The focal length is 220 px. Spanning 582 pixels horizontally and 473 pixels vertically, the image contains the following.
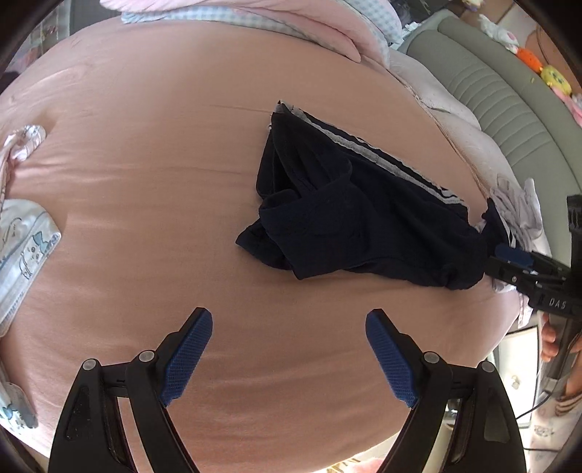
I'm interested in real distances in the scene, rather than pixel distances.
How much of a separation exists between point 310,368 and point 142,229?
0.529ft

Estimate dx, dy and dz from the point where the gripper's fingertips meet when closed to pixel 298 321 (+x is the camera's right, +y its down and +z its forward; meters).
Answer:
(0.007, 0.016, 0.024)

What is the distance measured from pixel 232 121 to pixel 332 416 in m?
0.304

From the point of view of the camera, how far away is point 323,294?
0.548 ft

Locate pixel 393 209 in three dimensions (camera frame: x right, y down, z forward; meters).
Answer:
(0.103, -0.040, 0.205)

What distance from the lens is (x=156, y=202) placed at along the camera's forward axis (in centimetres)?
15.9

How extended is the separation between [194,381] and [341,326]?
11.2 centimetres

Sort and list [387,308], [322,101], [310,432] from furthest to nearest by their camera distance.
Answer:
[322,101]
[387,308]
[310,432]

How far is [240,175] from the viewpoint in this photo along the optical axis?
0.634 feet

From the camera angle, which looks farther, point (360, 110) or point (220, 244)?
point (360, 110)

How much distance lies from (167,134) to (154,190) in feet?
0.264

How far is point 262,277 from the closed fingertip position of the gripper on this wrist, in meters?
0.038

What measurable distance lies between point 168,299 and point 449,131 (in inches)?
29.22

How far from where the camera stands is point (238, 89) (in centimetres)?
26.0

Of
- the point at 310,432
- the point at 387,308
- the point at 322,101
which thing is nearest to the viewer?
the point at 310,432

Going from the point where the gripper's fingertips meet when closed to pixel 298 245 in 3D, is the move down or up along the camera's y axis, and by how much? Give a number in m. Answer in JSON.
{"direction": "up", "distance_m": 0.038}

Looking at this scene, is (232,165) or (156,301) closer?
(156,301)

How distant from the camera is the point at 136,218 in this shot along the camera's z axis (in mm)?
148

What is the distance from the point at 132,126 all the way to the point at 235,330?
0.246 metres

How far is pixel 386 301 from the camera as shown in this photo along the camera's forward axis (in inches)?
7.19

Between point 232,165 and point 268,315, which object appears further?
point 232,165

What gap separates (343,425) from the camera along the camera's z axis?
5.05 inches

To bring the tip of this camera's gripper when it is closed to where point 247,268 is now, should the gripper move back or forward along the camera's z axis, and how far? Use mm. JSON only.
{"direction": "forward", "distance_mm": 29}

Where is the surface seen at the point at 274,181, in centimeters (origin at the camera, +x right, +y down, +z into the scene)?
(-1.3, -5.6, 18.0)

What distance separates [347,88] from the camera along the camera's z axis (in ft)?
1.215

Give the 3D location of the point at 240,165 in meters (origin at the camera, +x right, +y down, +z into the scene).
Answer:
(-0.046, -0.079, 0.199)

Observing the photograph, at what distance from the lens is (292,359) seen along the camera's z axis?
142mm
